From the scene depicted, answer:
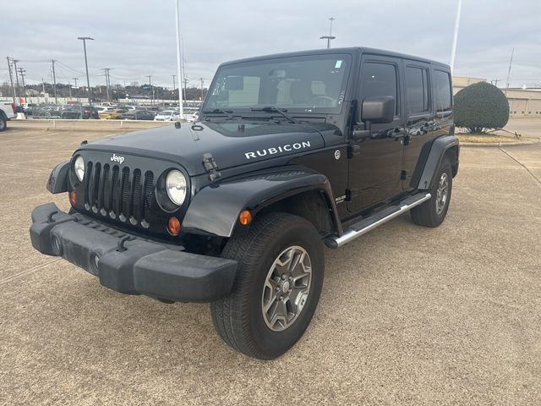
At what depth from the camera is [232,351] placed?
261cm

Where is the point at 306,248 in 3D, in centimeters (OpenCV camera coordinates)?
(24, 30, 262)

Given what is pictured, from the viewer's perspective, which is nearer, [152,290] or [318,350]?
[152,290]

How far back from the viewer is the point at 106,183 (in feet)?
8.85

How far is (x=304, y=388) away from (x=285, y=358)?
1.00ft

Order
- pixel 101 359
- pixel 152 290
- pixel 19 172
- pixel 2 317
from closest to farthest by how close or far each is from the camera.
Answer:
1. pixel 152 290
2. pixel 101 359
3. pixel 2 317
4. pixel 19 172

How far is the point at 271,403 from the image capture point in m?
2.16

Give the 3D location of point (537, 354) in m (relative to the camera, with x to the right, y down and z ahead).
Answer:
(1.71, 0.97, 2.55)

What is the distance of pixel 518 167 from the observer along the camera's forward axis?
975cm

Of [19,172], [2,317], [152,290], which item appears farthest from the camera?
[19,172]

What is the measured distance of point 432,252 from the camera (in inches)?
169

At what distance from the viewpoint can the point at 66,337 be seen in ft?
8.96

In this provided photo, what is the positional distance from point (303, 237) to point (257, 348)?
73 centimetres

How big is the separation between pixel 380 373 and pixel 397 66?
2965 mm

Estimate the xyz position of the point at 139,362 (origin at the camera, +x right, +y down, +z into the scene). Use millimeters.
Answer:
(-821, 995, 2484)

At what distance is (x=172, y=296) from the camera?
203 centimetres

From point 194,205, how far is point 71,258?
97cm

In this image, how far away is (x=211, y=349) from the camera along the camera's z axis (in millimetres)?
2613

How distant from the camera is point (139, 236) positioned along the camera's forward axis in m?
2.53

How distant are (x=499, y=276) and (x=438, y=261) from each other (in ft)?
1.80

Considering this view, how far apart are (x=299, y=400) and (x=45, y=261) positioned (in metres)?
3.02

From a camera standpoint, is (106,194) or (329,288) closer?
(106,194)

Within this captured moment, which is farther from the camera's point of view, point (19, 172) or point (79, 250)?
point (19, 172)
